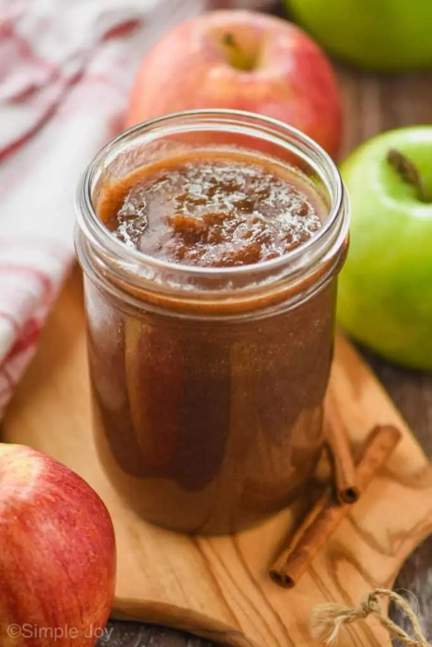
[request] camera to the cinnamon stick at (331, 509) distance pls
a. 28.9 cm
b. 20.1 cm
c. 41.5 cm
d. 59.7 cm
[reply] c. 41.5 cm
[request] what depth is the jar rim at (193, 124) at
a. 41.1 cm
b. 84.1 cm
[reply] a. 41.1 cm
[request] how long is the thing, the glass jar at (209, 343)
a. 7.8 cm
b. 5.3 cm
c. 3.6 cm
d. 11.4 cm
[reply] d. 11.4 cm
[request] Would the glass jar at (209, 343) go between two walls 3 cm apart?
a. No
b. Yes
[reply] a. No
[request] Quick one: depth of the red apple at (241, 73)?
a. 89.7 cm
b. 50.5 cm
c. 16.0 cm
d. 28.4 cm
[reply] b. 50.5 cm
[request] Before I do anything, I need to know how wide the cinnamon stick at (331, 509) is.
[reply] 0.9 cm
[request] Estimate the physical length of the red apple at (241, 73) from the picture.
a. 2.6 cm
b. 7.0 cm
c. 4.3 cm
[reply] b. 7.0 cm
